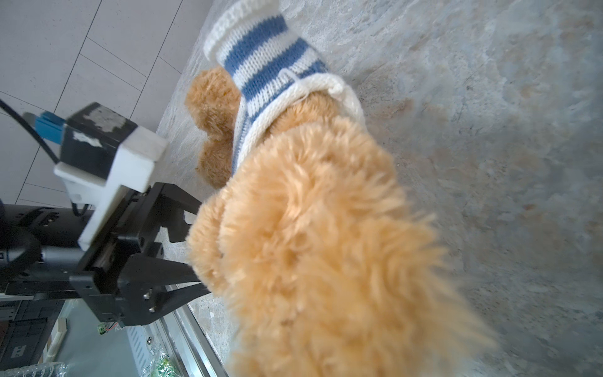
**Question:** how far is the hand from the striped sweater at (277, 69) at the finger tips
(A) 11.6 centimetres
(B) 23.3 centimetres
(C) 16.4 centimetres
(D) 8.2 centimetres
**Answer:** A

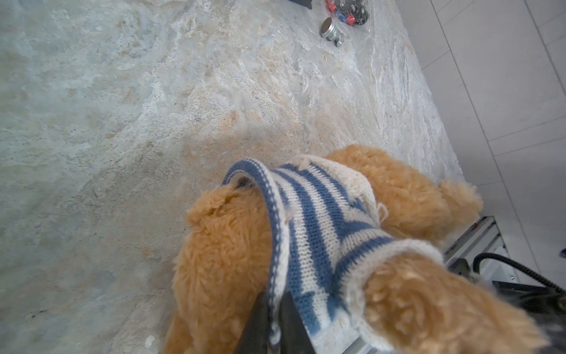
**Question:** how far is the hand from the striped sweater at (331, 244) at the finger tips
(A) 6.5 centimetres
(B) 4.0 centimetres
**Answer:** B

